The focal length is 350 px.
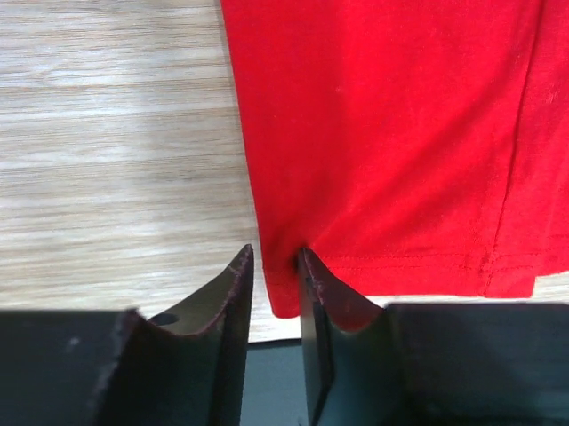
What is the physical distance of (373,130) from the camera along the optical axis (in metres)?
0.133

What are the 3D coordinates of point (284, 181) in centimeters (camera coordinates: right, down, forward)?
(0.0, -1.3, 14.0)

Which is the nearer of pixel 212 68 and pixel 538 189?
pixel 212 68

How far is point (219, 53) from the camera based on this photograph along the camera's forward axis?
4.76 inches

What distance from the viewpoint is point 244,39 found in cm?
11.9

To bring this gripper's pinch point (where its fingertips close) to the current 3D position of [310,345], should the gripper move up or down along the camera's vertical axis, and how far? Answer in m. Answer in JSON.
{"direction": "down", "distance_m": 0.020}

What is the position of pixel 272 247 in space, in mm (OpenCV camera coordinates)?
(-6, 14, 151)

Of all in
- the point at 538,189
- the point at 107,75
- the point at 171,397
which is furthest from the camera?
the point at 538,189

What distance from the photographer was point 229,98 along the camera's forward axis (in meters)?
0.127

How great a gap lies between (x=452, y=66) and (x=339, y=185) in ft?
0.193

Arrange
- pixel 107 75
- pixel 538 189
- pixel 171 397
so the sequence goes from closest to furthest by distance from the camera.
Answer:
pixel 171 397
pixel 107 75
pixel 538 189

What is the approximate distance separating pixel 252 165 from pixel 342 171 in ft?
0.116

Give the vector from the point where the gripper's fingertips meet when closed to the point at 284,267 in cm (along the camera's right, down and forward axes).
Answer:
(0.3, 0.5, 0.6)

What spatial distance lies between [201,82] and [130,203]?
0.057m

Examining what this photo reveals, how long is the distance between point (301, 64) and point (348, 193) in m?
0.052

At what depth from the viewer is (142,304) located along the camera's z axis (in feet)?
0.538

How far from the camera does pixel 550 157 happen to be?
0.140 m

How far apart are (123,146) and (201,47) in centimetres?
4.7

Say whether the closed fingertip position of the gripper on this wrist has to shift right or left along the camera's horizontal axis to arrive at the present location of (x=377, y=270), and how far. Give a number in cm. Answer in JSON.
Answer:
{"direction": "right", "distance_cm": 4.5}

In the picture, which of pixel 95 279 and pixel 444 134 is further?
pixel 95 279

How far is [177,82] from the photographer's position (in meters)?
0.124

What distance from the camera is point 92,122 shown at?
12.8 cm

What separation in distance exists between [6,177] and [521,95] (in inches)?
7.90

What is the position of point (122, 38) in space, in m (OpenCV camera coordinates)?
(-0.055, -0.060, 0.117)

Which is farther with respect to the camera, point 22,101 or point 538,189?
point 538,189

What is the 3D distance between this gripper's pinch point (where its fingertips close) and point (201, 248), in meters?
0.034

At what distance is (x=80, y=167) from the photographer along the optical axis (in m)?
0.134
